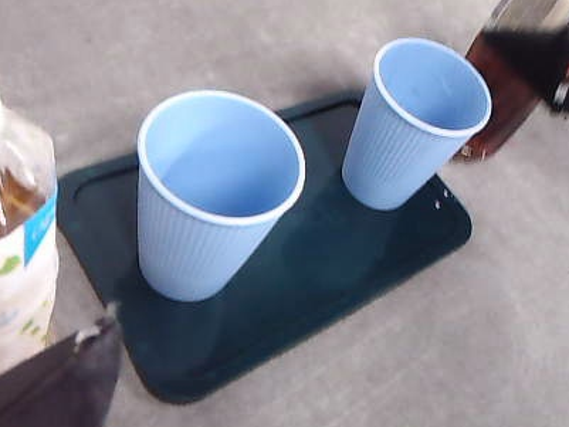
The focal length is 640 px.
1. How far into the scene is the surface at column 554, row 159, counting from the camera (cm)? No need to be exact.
58 centimetres.
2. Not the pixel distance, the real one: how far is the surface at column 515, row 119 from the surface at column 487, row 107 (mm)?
114 millimetres.
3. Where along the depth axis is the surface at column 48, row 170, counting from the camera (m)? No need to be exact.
0.23 metres.
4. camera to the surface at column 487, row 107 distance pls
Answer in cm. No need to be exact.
41 centimetres.
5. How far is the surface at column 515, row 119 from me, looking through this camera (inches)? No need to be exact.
20 inches.
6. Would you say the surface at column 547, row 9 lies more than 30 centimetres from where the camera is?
Yes.
